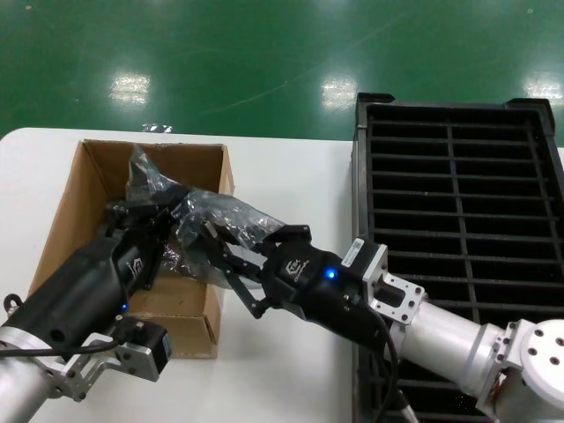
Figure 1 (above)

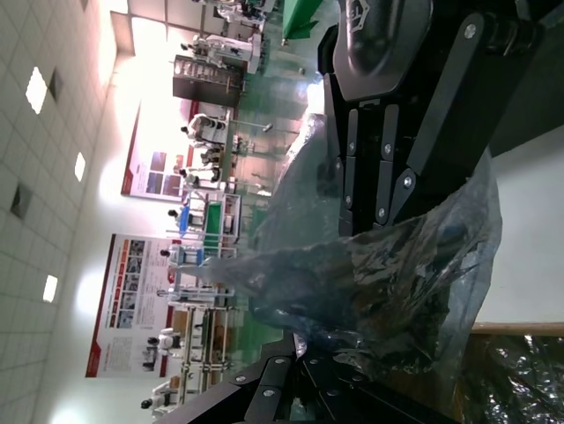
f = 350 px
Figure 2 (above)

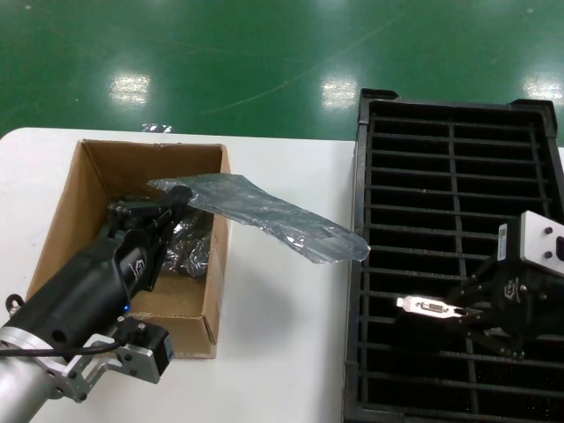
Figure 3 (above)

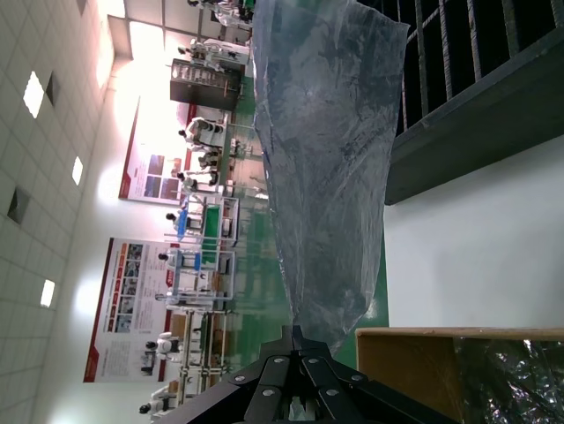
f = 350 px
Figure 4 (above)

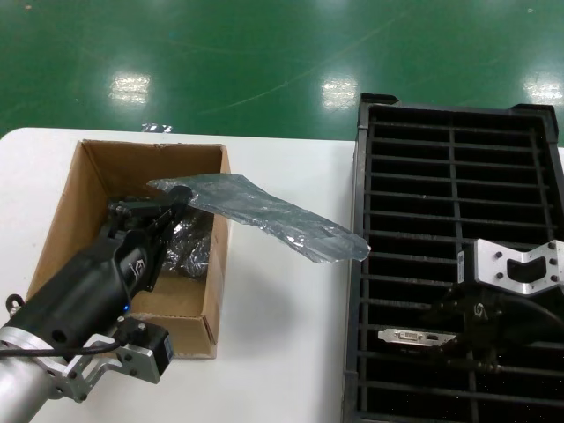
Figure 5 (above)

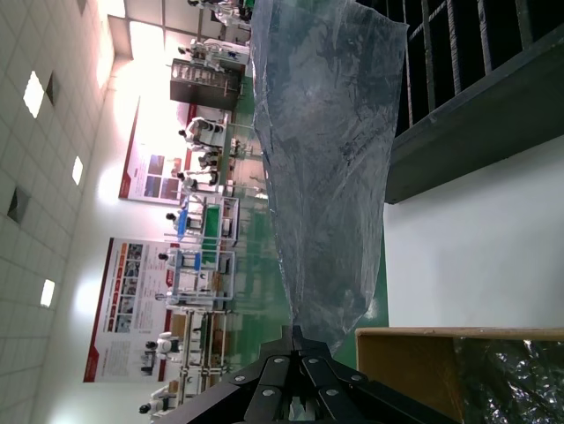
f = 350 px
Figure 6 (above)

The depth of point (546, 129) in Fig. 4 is 36.1 cm.
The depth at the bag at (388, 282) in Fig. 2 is 13.6 cm.
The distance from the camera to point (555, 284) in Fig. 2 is 37.3 cm.
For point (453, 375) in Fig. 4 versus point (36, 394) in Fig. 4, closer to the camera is point (453, 375) in Fig. 4.
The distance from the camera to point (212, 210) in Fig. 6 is 591.7 cm.
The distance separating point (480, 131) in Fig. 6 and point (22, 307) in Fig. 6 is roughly 624.6 cm.
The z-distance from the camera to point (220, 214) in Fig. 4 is 585.6 cm.
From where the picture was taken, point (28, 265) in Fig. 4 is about 500.5 cm away.
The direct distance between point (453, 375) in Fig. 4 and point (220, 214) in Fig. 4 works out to 555.0 cm.
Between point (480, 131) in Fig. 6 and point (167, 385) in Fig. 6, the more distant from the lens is point (167, 385) in Fig. 6.
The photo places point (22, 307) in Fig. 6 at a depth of 496.9 cm.
